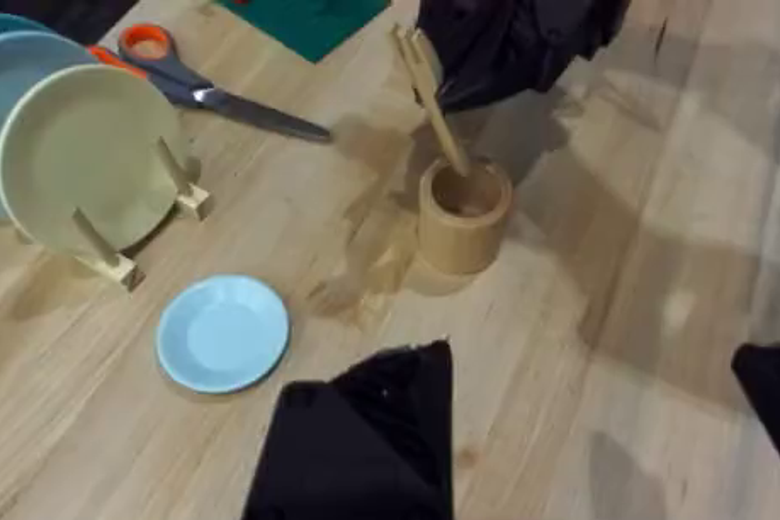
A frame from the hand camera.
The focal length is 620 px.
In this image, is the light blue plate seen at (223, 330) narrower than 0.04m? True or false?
False
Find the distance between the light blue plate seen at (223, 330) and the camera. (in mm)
About 389mm
